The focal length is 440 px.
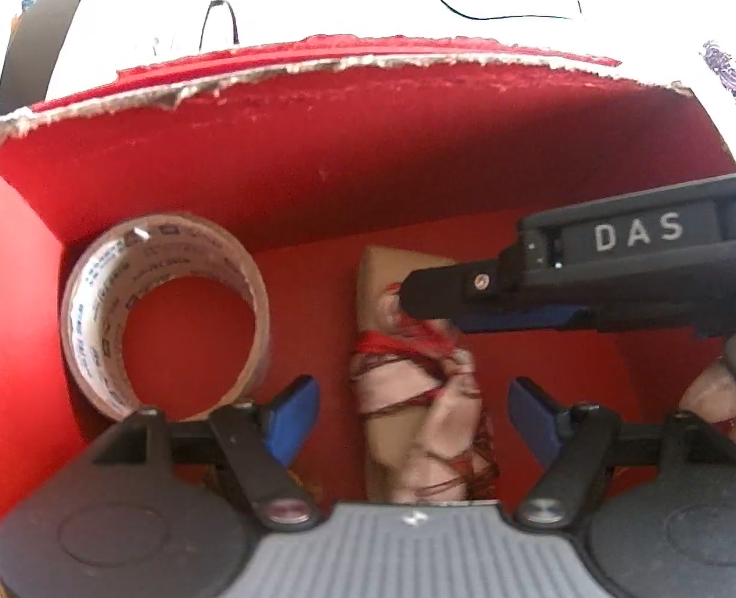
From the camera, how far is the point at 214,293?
204 mm

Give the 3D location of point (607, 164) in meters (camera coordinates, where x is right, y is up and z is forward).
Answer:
(0.140, 0.078, 0.218)

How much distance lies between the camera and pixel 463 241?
24.2cm

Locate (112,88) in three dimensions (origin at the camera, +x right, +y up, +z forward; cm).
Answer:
(-6.8, 5.2, 8.8)

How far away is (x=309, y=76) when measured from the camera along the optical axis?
108 millimetres

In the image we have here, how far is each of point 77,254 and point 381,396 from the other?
5.48 inches

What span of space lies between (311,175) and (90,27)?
27.6 cm

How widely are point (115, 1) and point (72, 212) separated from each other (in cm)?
27.1

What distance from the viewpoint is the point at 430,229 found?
238mm

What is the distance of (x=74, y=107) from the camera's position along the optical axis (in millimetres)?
85

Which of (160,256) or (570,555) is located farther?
(160,256)

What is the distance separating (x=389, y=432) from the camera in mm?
160

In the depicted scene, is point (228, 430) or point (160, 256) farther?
point (160, 256)

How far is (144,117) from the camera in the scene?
0.328 feet

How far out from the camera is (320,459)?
0.627ft

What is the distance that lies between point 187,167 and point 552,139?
0.16 meters

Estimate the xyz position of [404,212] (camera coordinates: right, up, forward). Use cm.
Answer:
(1.8, 4.4, 21.8)

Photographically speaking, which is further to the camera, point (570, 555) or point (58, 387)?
point (58, 387)

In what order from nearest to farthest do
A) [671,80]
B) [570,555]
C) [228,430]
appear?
[570,555] < [228,430] < [671,80]

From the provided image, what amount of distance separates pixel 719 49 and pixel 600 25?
2.170 ft

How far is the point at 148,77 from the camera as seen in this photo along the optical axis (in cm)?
9.1

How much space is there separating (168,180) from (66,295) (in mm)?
59

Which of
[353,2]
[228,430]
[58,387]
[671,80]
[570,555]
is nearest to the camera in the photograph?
[570,555]
